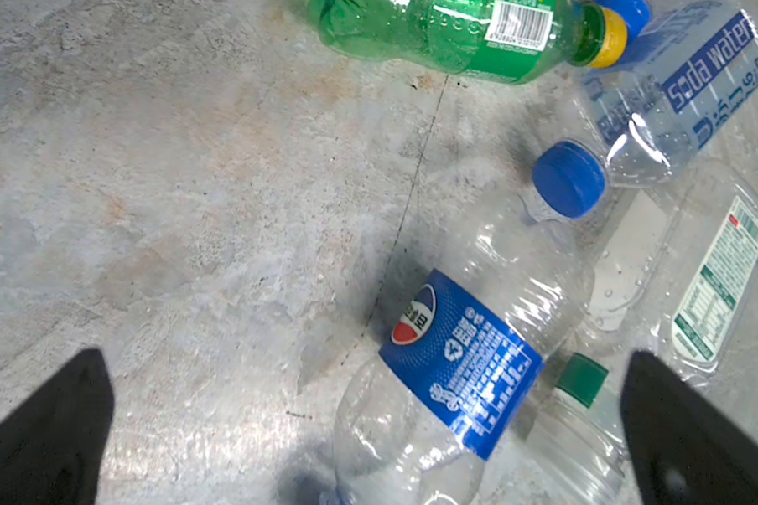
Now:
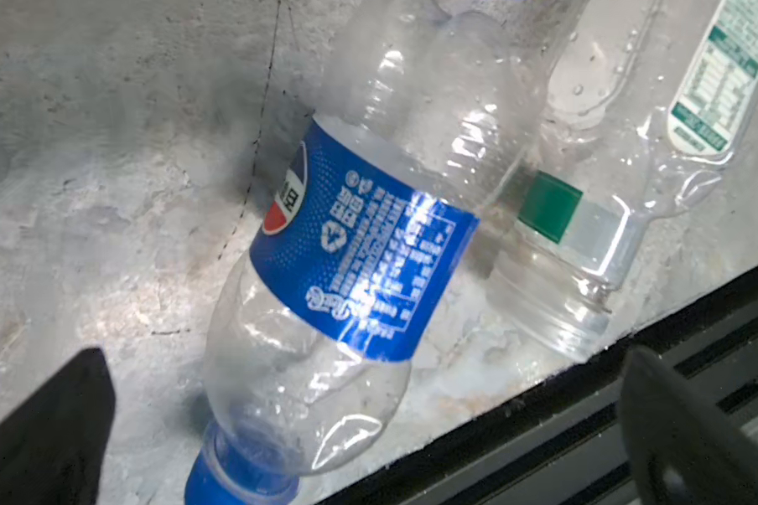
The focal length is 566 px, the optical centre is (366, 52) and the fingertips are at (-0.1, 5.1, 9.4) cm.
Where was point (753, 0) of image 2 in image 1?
[730, 253]
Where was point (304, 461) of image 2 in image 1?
out of view
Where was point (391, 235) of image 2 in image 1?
[492, 357]
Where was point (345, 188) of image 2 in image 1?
[464, 318]
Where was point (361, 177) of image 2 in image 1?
[476, 313]
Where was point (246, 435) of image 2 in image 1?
[363, 494]
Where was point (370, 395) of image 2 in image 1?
[459, 480]
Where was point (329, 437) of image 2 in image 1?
out of view
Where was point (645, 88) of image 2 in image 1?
[656, 299]
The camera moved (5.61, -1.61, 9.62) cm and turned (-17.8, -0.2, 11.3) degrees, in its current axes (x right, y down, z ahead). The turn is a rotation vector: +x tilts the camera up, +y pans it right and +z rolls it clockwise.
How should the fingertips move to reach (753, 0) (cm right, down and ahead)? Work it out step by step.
Match in image 1: (730, 253)
Lens distortion: small
Corrected for the turn = (730, 253) rotated by (17.8, 0.2, -11.3) degrees = (733, -1)
Disparity in x = 733 - 753 = -20 px
Pixels from centre = 733 - 366 = 367 px
Depth = (focal length · move right - pixels from centre · move ahead) / disparity = (566 · 5.61 - 367 · 9.62) / (-20) = (3175.26 - 3530.54) / (-20) = -355.28 / (-20) = 17.8 cm
Right of the camera = (x - centre x) · depth / focal length = (753 - 366) · 17.8 / 566 = 12.2 cm
Down from the camera = (y - centre y) · depth / focal length = (0 - 52) · 17.8 / 566 = -1.6 cm
From the fingertips = (right, down, depth) - fingertips = (12.2, -1.6, 17.8) - (-0.1, 5.1, 9.4) = (12.3, -6.7, 8.4) cm
If I closed now, would that point be between the fingertips? no
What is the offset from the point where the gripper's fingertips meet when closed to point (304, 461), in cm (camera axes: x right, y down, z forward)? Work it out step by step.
Match in image 1: out of view, so can't triangulate
Depth by eye ≈ 14.9 cm
Right of the camera ≈ -1.6 cm
Down from the camera ≈ 10.1 cm
From the fingertips = (right, down, depth) - fingertips = (-1.6, 10.1, 14.9) - (-0.1, 5.1, 9.4) = (-1.5, 5.0, 5.5) cm
If I closed now, would that point be between the fingertips? no
